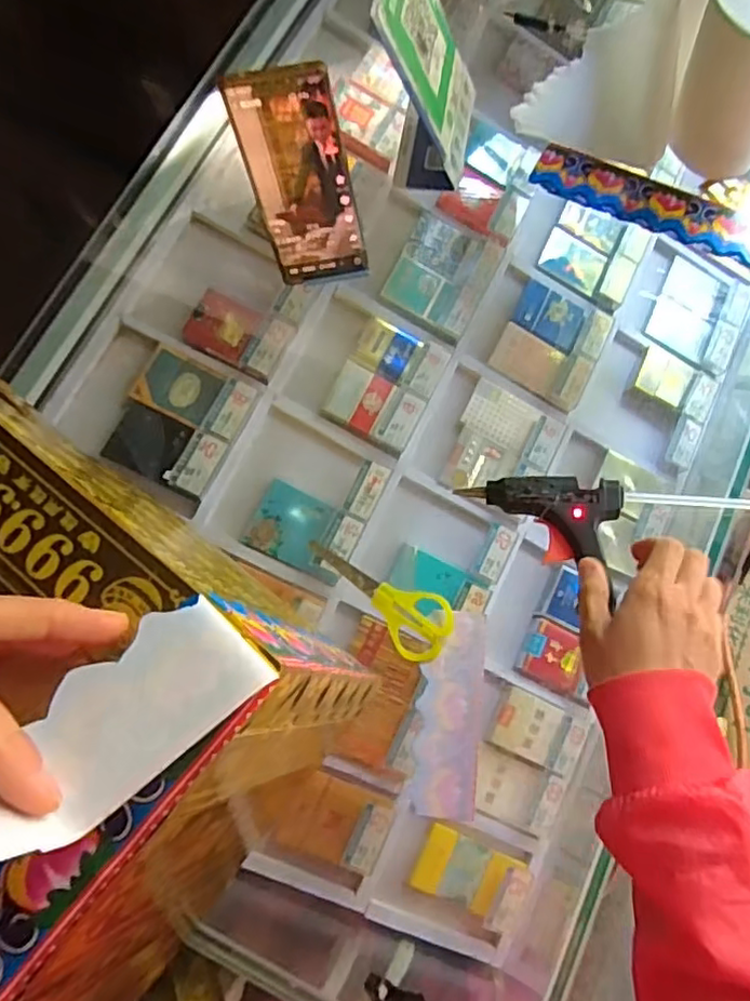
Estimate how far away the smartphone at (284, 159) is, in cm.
51.5
